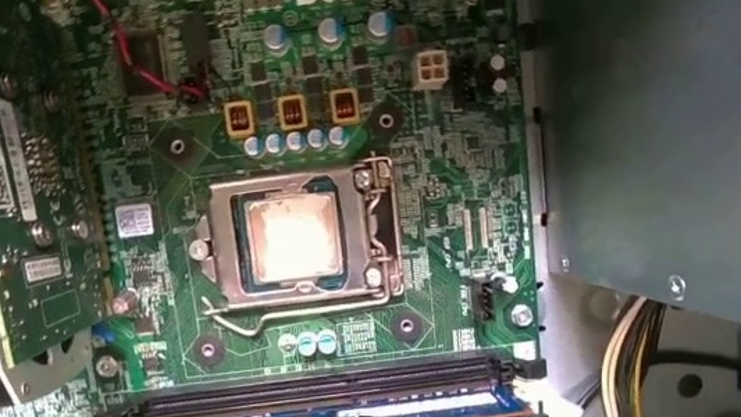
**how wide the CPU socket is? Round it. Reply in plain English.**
About 2 inches across.

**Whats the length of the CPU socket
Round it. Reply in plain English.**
Somewhere around 3 inches.

